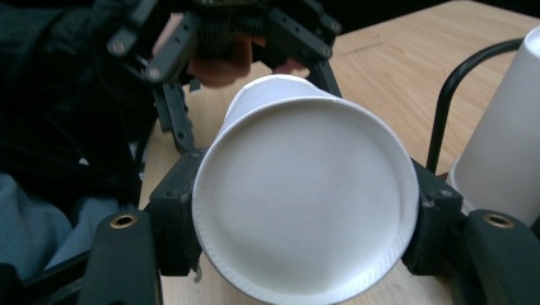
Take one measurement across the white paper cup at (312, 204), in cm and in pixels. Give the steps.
Physical span ≈ 5.4 cm
Edges: (208, 152), (404, 250)
Apparent span = √((404 − 208)² + (250 − 152)²) = 219 px
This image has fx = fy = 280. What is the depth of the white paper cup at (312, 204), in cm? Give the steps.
Distance from the camera = focal length × physical span / apparent span = 280 × 5.4 / 219 = 6.9 cm
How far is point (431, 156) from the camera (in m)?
0.180
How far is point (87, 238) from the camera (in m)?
0.238
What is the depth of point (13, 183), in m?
0.246
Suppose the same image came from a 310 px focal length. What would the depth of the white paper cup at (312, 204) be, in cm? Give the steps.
Distance from the camera = focal length × physical span / apparent span = 310 × 5.4 / 219 = 7.6 cm
